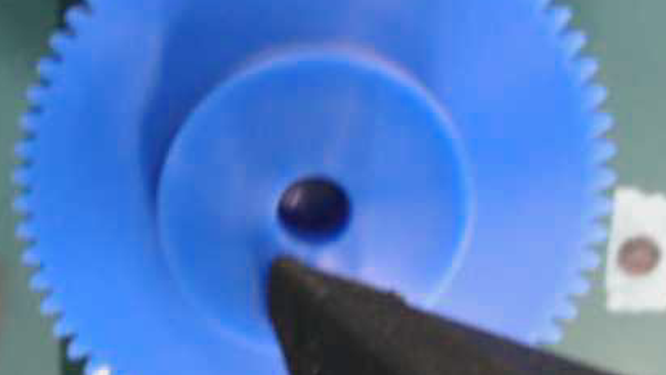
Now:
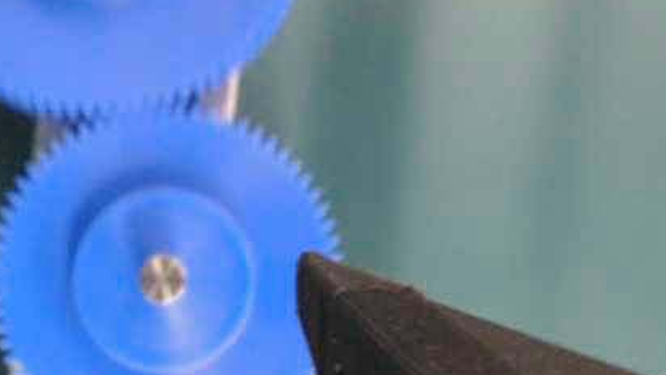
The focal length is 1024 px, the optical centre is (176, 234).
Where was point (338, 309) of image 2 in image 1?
on the gripper
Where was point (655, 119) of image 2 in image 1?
out of view
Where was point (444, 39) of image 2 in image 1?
out of view
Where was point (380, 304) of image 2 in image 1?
on the gripper
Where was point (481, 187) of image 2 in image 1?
out of view
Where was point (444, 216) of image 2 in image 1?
out of view
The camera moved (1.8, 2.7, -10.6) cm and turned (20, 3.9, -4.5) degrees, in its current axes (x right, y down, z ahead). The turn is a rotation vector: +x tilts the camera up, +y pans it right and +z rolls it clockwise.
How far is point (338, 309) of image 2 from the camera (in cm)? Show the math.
Same point in image 1: it moves with the camera, so can't triangulate
Estimated depth ~ 14.5 cm
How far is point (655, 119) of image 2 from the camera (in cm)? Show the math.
Same point in image 1: out of view, so can't triangulate
Estimated depth ~ 34.2 cm
